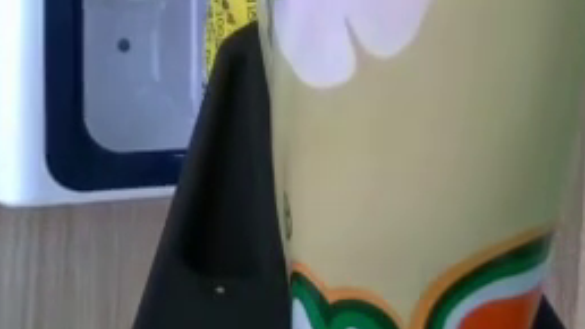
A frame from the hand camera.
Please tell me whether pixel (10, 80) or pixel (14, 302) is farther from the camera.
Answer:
pixel (14, 302)
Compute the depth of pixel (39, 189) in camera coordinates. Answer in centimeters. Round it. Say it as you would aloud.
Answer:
twenty-two centimetres
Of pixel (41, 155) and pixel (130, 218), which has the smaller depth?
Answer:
pixel (41, 155)
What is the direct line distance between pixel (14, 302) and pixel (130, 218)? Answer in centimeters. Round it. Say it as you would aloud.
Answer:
five centimetres
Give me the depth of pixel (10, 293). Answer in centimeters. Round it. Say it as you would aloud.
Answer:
twenty-seven centimetres
